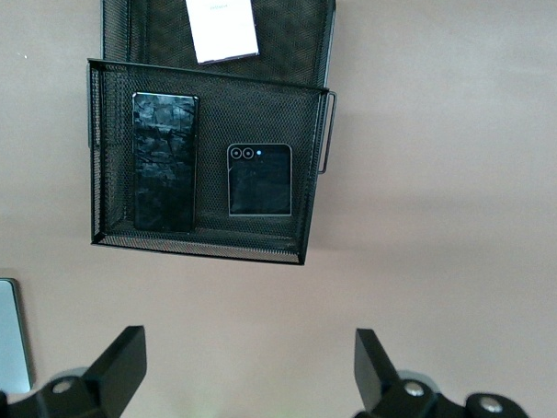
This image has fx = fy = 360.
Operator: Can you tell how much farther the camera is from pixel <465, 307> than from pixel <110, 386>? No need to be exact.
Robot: Around 488 millimeters
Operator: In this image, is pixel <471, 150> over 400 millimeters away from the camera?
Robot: Yes
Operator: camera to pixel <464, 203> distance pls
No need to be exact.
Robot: Around 560 millimeters
